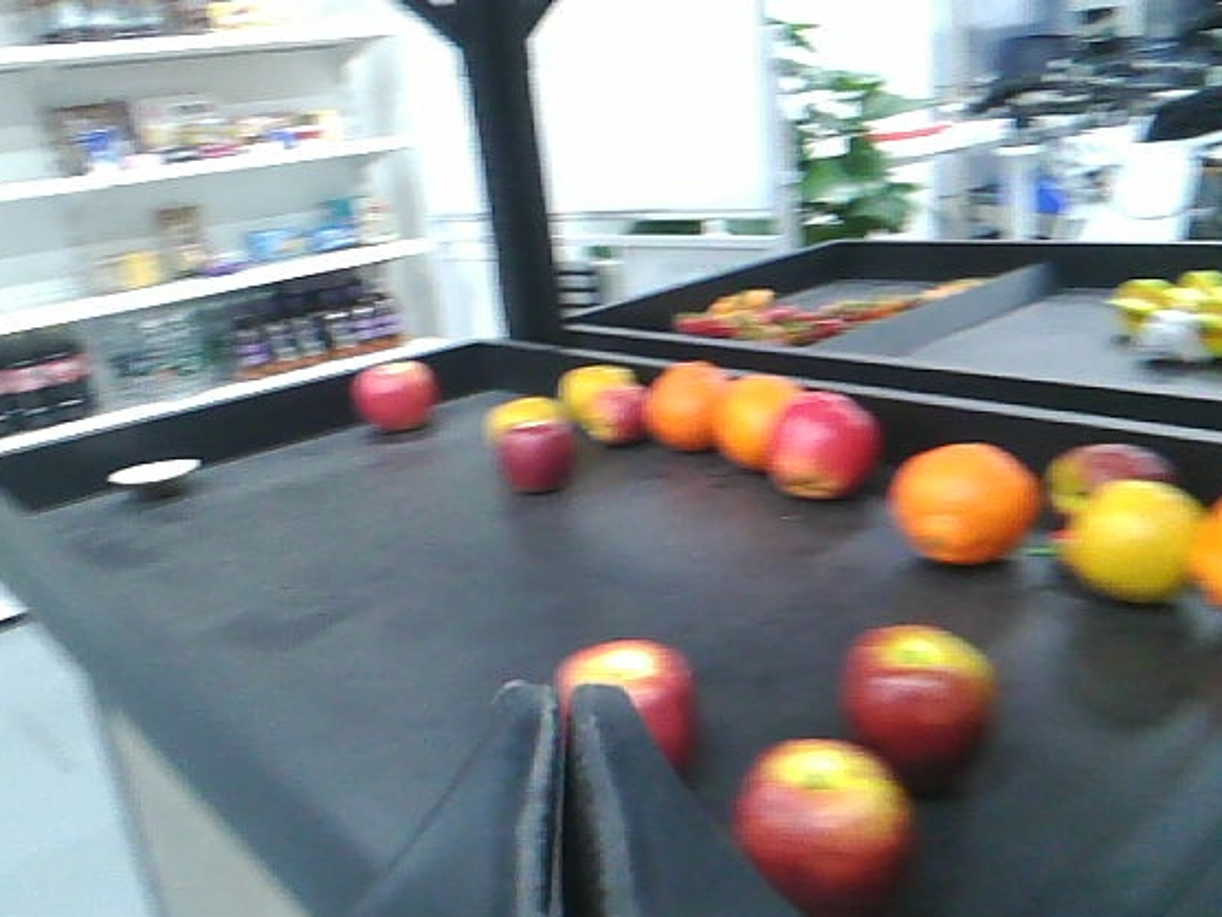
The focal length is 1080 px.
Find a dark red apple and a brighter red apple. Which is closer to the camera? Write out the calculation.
Dark red apple: at (649, 671), depth: about 58.0 cm
Brighter red apple: at (825, 825), depth: about 45.0 cm
Compare the depths: 45.0 < 58.0
Closer: brighter red apple
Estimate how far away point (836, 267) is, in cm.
200.0
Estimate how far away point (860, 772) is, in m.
0.465
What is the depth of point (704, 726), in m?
0.653
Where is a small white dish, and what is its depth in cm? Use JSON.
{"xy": [152, 478], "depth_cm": 119.9}
